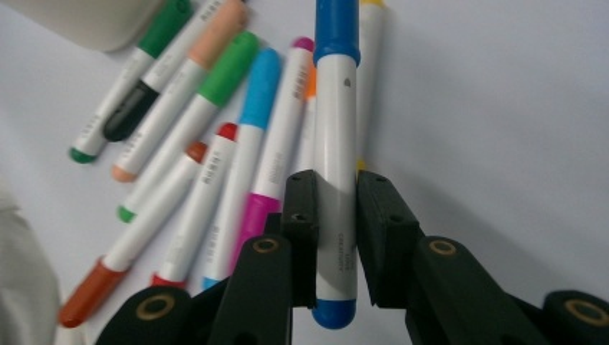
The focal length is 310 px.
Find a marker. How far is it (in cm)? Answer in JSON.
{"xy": [227, 25], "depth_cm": 19.6}
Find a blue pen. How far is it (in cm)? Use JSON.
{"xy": [336, 51], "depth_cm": 8.9}
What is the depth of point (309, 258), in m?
0.07
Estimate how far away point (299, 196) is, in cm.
8.6
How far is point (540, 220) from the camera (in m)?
0.13
